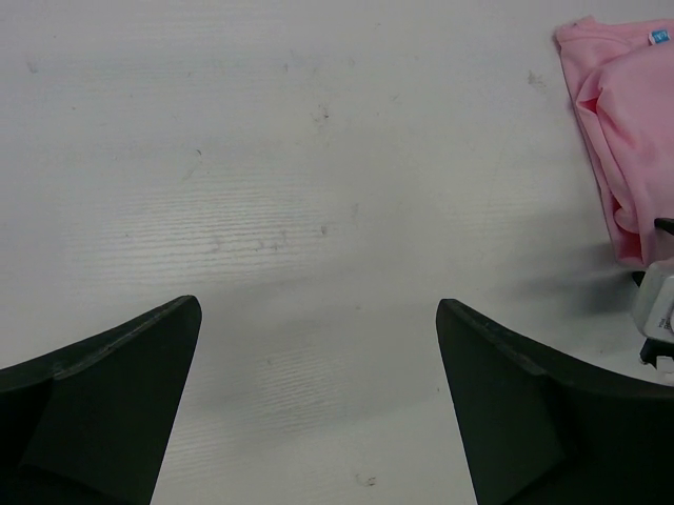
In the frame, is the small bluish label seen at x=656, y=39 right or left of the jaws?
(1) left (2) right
2
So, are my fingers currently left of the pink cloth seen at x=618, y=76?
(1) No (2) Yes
2
